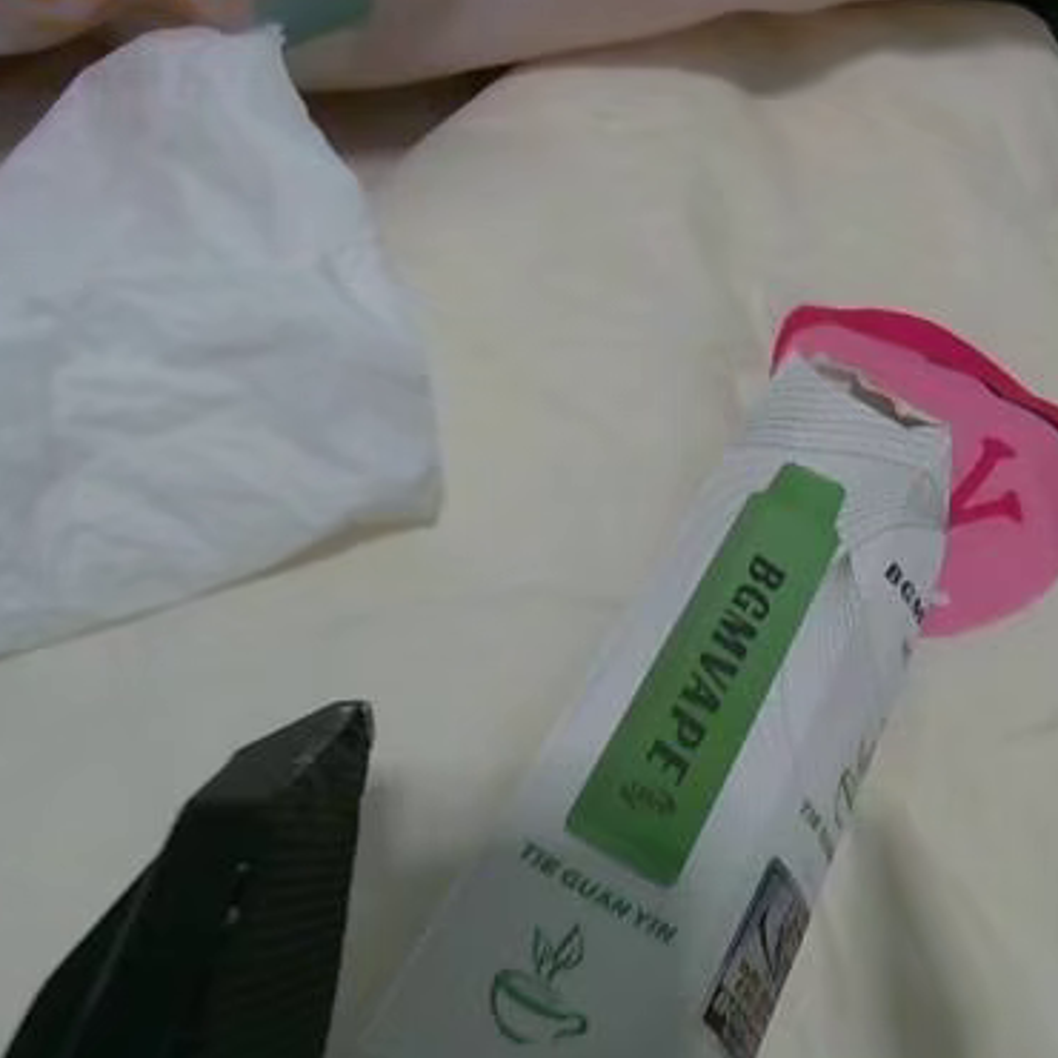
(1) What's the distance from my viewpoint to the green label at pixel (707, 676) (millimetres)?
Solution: Approximately 156 millimetres.
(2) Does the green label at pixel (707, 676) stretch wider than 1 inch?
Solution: No.
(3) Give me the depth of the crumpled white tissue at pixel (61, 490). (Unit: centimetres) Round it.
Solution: Approximately 15 centimetres.
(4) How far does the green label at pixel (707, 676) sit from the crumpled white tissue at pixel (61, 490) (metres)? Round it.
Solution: Approximately 0.09 metres.
